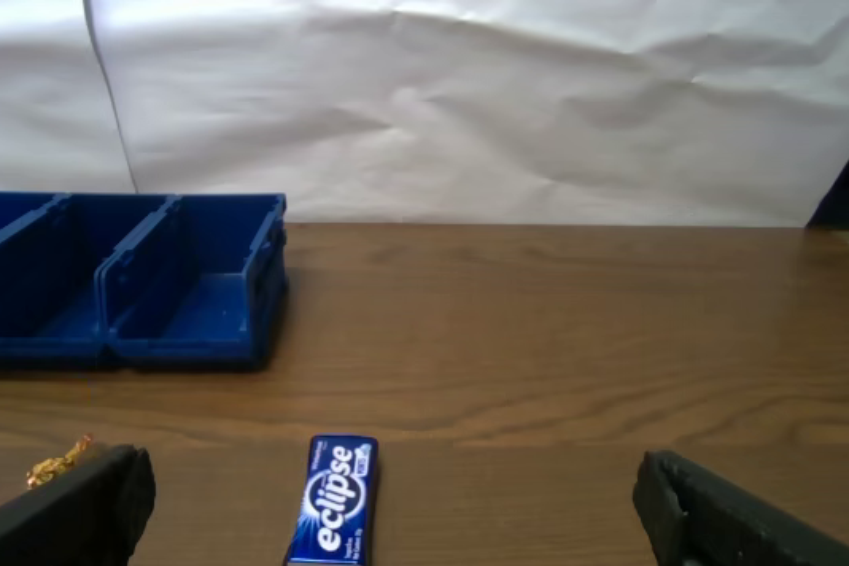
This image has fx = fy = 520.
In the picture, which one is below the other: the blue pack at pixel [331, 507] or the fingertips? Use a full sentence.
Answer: The blue pack at pixel [331, 507] appears below the fingertips in the picture.
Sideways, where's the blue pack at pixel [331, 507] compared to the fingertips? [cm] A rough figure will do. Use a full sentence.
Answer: Compared with the fingertips, the blue pack at pixel [331, 507] sits off to the side by 4 centimetres to the left.
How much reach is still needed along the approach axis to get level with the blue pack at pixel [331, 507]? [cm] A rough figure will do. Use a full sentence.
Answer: For the fingertips to be even with the blue pack at pixel [331, 507], the arm must advance 10 centimetres.
